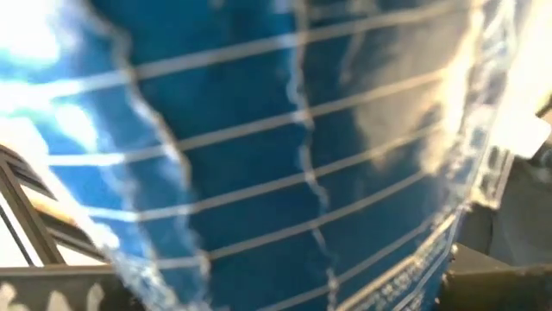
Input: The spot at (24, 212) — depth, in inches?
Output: Approximately 11.3 inches.
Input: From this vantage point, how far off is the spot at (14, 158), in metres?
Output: Approximately 0.305 metres.
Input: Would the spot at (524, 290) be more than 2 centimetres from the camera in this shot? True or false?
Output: True.
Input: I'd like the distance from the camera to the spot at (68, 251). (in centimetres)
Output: Approximately 35.3 centimetres.
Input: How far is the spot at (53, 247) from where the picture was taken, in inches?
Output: Approximately 11.5 inches.
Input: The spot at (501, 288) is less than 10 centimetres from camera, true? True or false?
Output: True.
